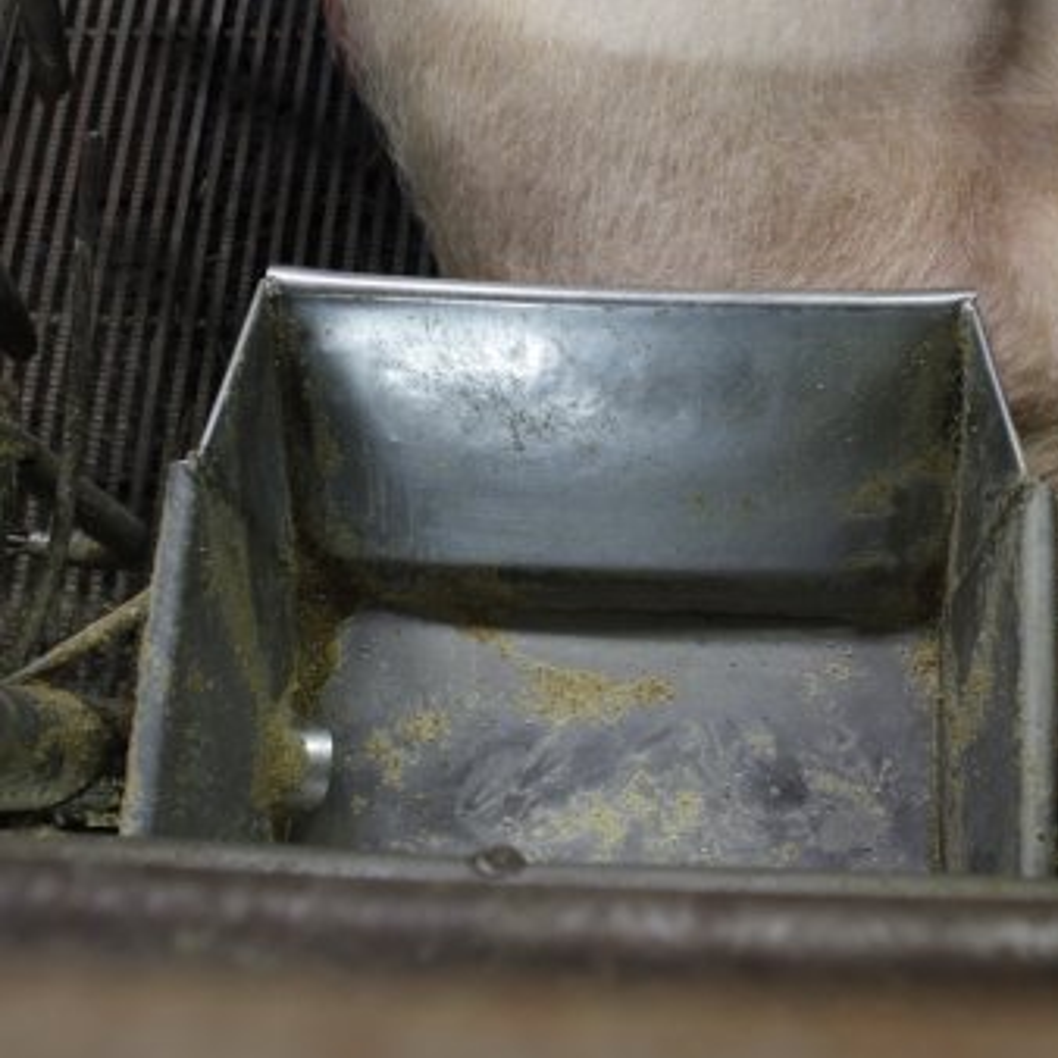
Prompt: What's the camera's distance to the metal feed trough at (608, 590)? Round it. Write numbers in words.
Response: one hundred twenty centimetres

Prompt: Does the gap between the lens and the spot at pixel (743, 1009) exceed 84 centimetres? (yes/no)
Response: no

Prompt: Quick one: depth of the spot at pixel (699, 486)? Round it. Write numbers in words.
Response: one hundred eighteen centimetres

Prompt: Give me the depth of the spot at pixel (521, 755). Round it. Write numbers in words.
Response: one hundred nineteen centimetres

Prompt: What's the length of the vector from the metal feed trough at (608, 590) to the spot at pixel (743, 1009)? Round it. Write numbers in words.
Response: sixty-two centimetres

